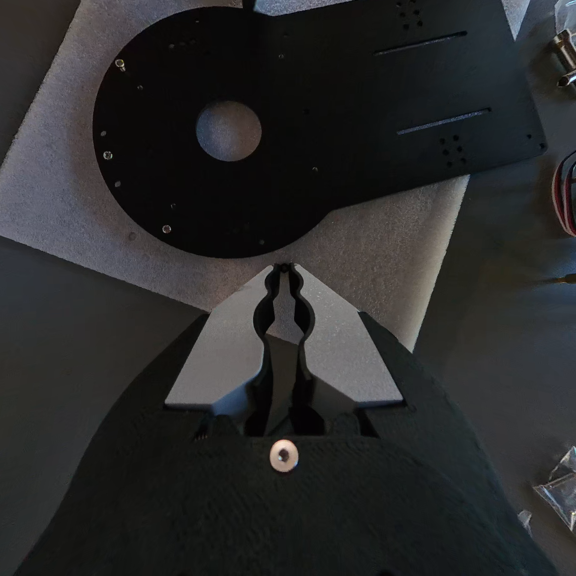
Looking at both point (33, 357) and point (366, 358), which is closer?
point (366, 358)

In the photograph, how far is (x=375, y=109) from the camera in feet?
0.518

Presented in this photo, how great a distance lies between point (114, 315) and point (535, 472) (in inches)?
11.32

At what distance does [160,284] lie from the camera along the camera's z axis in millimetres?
153

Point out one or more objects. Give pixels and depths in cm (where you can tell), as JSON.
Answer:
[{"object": "foam", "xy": [358, 265], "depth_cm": 15.6}, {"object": "tiny screw", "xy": [284, 267]}, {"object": "plate", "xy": [280, 124], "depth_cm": 15.4}]

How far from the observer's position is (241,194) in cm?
15.0

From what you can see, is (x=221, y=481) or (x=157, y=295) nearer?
(x=221, y=481)

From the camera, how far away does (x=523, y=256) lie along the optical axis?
164 millimetres

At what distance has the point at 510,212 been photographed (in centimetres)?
16.6

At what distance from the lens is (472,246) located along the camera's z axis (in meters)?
0.163

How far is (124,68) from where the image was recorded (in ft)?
0.488

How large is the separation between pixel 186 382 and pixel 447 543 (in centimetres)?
6.4

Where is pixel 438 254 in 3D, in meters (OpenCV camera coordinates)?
(0.098, -0.022, 0.157)

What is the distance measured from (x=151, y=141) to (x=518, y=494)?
0.320m

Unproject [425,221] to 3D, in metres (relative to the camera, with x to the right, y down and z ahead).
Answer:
(0.090, -0.044, 0.159)

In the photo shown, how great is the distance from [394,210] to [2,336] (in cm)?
25.8

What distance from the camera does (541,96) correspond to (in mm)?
170

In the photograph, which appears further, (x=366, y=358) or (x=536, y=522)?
(x=536, y=522)
